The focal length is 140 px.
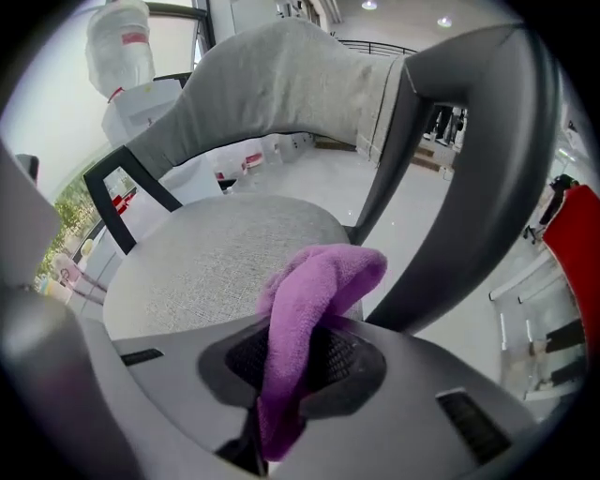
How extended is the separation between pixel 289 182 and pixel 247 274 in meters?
1.163

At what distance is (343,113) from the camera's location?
0.145m

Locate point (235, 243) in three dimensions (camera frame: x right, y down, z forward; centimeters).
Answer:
(-8.6, 0.0, 18.8)

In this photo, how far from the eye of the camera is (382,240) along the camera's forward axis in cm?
73.0

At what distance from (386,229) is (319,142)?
165.6 centimetres

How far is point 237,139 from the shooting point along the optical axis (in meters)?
0.275

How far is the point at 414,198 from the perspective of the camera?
37.52 inches

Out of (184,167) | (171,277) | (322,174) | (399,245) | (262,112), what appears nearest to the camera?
(171,277)

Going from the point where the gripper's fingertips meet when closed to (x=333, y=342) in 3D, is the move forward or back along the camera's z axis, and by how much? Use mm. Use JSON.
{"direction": "back", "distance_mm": 35}

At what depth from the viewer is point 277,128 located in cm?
24.4

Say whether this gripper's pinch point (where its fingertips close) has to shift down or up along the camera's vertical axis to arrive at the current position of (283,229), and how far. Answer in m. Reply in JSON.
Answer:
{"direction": "up", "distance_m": 0.073}

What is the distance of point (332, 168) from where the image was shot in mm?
1317

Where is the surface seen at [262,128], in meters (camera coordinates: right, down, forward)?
(-0.075, -0.248, 0.253)

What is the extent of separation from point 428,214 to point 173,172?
61.07 inches

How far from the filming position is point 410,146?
0.280 feet

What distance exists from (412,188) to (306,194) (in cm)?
100.0

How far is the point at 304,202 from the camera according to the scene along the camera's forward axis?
0.252 meters

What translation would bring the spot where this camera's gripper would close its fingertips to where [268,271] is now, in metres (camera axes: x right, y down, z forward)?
(-0.026, -0.021, 0.050)

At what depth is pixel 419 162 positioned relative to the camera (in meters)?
1.419

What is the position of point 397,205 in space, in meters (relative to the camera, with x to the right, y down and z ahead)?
(0.739, -0.279, 0.901)

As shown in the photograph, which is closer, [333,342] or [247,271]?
[333,342]

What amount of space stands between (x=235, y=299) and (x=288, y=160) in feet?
5.295

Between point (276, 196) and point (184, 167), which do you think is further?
point (184, 167)

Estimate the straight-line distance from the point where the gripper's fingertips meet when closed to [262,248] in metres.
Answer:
0.093

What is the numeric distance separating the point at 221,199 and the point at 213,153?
0.851 meters

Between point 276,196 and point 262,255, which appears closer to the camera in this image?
point 262,255

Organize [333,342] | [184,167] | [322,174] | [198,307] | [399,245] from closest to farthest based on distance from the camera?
[333,342] < [198,307] < [184,167] < [399,245] < [322,174]
